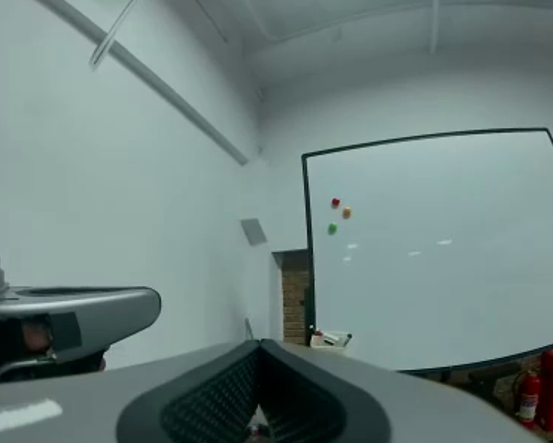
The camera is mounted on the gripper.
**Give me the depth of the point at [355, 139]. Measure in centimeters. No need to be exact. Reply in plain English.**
The camera is separated from the point at [355, 139] by 165 centimeters.

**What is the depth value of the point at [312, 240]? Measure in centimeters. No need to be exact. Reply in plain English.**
The estimated depth of the point at [312, 240] from the camera is 86 centimeters.

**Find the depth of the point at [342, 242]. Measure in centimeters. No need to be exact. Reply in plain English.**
Relative to the camera, the point at [342, 242] sits at a depth of 82 centimeters.

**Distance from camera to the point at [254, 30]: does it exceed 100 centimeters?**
yes

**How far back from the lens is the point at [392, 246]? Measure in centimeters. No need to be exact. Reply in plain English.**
From the lens, the point at [392, 246] is about 75 centimeters away.

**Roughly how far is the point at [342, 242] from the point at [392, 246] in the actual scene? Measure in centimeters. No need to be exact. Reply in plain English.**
The point at [342, 242] and the point at [392, 246] are 18 centimeters apart.

